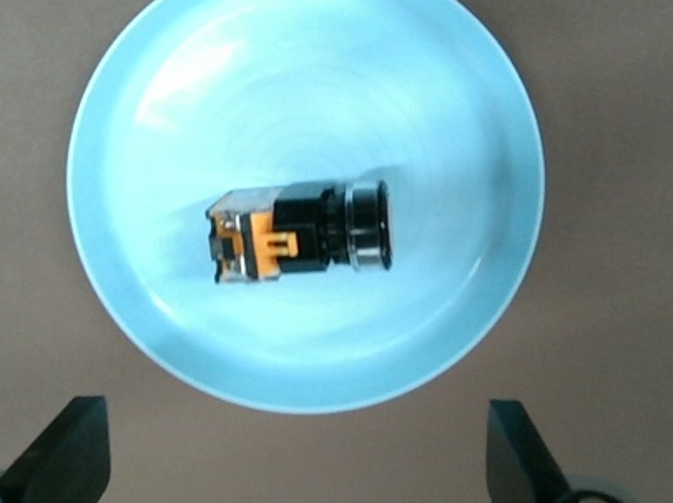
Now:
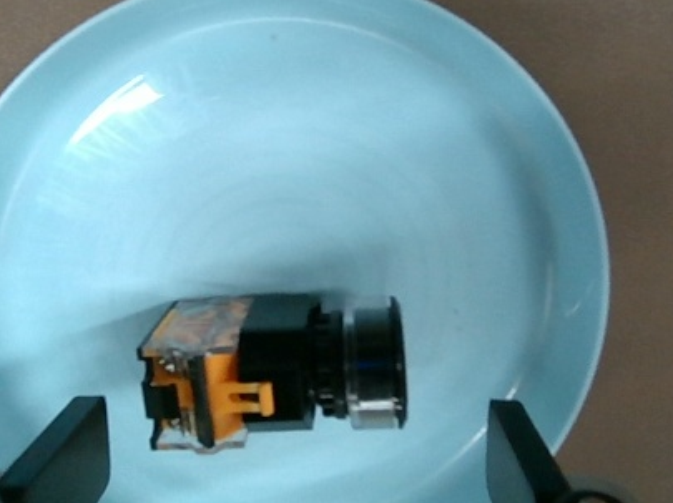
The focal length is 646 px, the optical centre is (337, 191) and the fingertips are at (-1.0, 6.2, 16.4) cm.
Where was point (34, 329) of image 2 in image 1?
[135, 207]
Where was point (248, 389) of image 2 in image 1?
[280, 237]
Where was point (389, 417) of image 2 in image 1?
[377, 261]
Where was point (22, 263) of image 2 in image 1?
[126, 162]
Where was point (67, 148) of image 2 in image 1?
[155, 82]
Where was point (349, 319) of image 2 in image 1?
[350, 194]
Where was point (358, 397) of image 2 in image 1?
[355, 247]
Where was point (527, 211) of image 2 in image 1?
[488, 129]
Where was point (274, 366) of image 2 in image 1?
[298, 224]
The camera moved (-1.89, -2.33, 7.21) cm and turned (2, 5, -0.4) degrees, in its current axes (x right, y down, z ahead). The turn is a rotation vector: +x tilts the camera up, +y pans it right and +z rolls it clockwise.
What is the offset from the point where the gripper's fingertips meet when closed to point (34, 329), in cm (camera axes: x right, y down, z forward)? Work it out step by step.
Same point in image 1: (135, 207)
Lens distortion: small
With the camera's turn undone = (135, 207) rotated by (-2, -5, 0.4) degrees = (71, 229)
Shift in y = 229 − 329 = -100 px
Pixels from centre = 229 − 191 = 38 px
Depth = (focal length × move down − pixels from centre × move ahead) / shift = (646 × (-2.33) − 38 × 7.21) / (-100) = (-1505.18 − 273.98) / (-100) = -1779.16 / (-100) = 17.8 cm
Right of the camera = (x − centre x) × depth / focal length = (34 − 337) × 17.8 / 646 = -8.3 cm
Down from the camera = (y − centre y) × depth / focal length = (329 − 191) × 17.8 / 646 = 3.8 cm
From the fingertips = (right, down, depth) − fingertips = (-8.3, 3.8, 17.8) − (-1.0, 6.2, 16.4) = (-7.3, -2.4, 1.4) cm
Is that point where the fingertips would close? no
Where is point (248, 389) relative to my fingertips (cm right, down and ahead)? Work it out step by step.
Same point in image 1: (280, 237)
Lens distortion: small
With the camera's turn undone = (280, 237) rotated by (-2, -5, 0.4) degrees = (222, 260)
Shift in y = 260 − 389 = -129 px
Pixels from centre = 260 − 191 = 69 px
Depth = (focal length × move down − pixels from centre × move ahead) / shift = (646 × (-2.33) − 69 × 7.21) / (-129) = (-1505.18 − 497.49) / (-129) = -2002.67 / (-129) = 15.5 cm
Right of the camera = (x − centre x) × depth / focal length = (248 − 337) × 15.5 / 646 = -2.1 cm
Down from the camera = (y − centre y) × depth / focal length = (389 − 191) × 15.5 / 646 = 4.8 cm
From the fingertips = (right, down, depth) − fingertips = (-2.1, 4.8, 15.5) − (-1.0, 6.2, 16.4) = (-1.1, -1.4, -0.9) cm
Is that point where the fingertips would close? maybe
